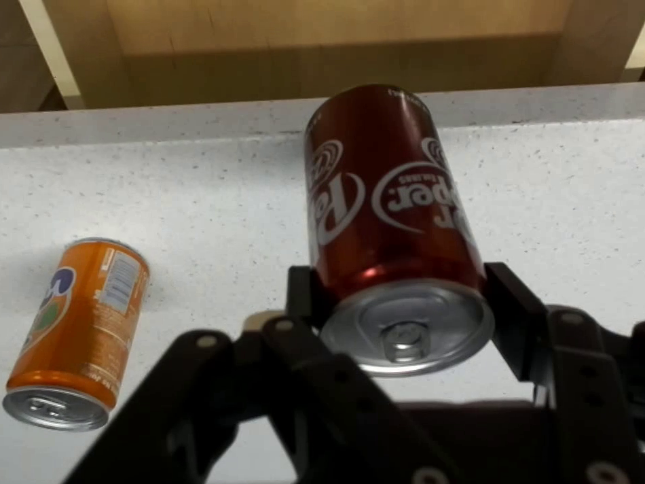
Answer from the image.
At full length, the can located at (68, 371) measures close to 11.3 centimetres.
The can located at (68, 371) has a width of 5.5 centimetres.
The estimated depth of the can located at (68, 371) from the camera is 25.6 centimetres.
